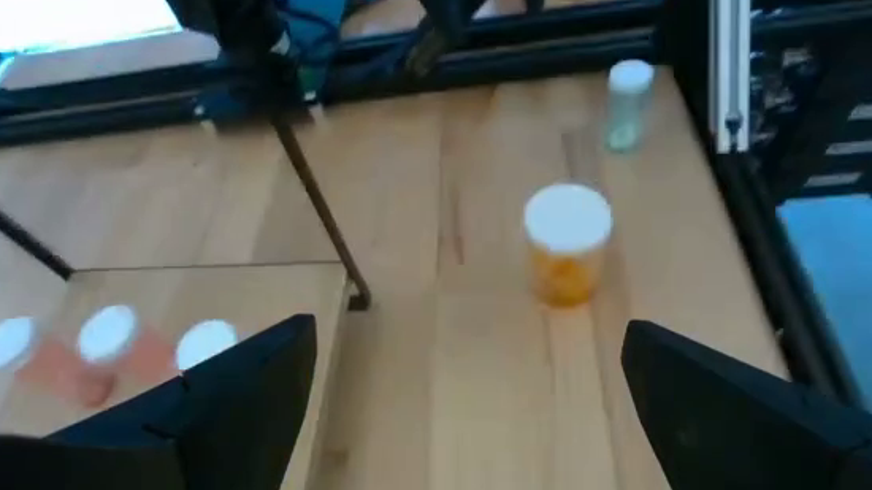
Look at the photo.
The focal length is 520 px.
(1) quick one: does the white cap seen at x=566, y=241 have to move left or right to line up with the gripper?
Solution: left
(2) Which vertical direction in the frame gets the tiny teal bottle over to the white cap seen at x=566, y=241?
Solution: down
(3) Is the tiny teal bottle to the right or left of the gripper in the image?
Solution: right
